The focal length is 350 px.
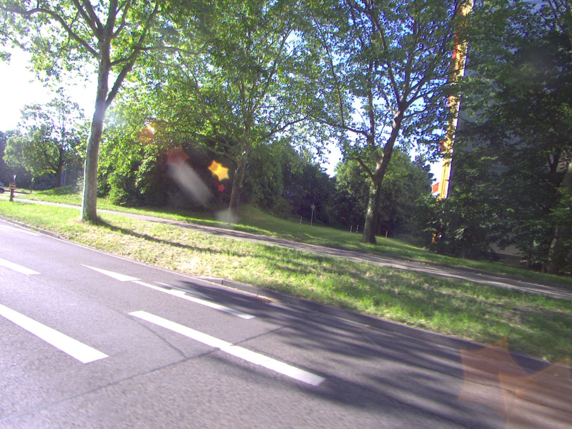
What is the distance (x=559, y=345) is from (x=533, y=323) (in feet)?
3.69

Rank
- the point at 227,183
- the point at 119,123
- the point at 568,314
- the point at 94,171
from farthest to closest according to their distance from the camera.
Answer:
the point at 227,183 > the point at 119,123 > the point at 94,171 > the point at 568,314

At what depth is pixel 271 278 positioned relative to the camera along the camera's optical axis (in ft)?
27.8

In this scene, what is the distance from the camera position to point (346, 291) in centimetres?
785

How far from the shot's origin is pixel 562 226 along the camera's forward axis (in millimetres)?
14095

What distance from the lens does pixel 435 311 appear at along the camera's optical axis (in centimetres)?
692

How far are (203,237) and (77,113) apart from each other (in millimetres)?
37852

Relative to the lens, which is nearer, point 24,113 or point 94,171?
point 94,171

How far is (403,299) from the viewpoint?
7691mm

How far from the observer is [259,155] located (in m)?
27.4

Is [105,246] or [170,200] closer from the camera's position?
[105,246]

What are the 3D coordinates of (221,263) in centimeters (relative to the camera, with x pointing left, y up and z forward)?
(180, -132, 975)

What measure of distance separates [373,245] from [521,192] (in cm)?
684

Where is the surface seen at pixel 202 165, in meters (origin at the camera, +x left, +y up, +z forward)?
(7.07, 3.96, 29.56)

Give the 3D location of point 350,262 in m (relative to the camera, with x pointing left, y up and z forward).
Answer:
(-2.10, -1.50, 11.53)

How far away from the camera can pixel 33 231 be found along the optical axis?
1302 cm

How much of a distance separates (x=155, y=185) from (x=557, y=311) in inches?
1018

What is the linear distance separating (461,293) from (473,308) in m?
1.24

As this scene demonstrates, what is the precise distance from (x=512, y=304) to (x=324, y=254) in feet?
20.7

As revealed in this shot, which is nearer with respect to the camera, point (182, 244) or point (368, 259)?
point (182, 244)

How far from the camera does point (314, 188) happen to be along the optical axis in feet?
211

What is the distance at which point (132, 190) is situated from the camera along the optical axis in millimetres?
27907

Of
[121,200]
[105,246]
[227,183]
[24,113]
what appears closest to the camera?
[105,246]
